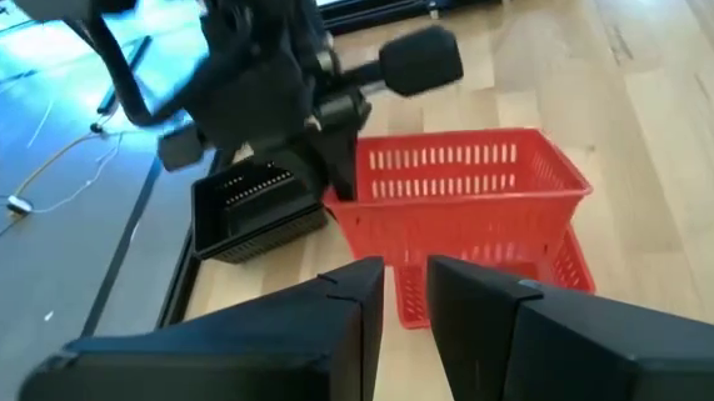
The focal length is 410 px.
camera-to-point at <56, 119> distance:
288.4 cm
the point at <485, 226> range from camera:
26.5 cm
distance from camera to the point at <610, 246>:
36.5 cm
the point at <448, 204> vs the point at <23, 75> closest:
the point at <448, 204>
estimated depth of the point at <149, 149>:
229.0 cm
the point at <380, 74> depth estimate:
22.1 cm
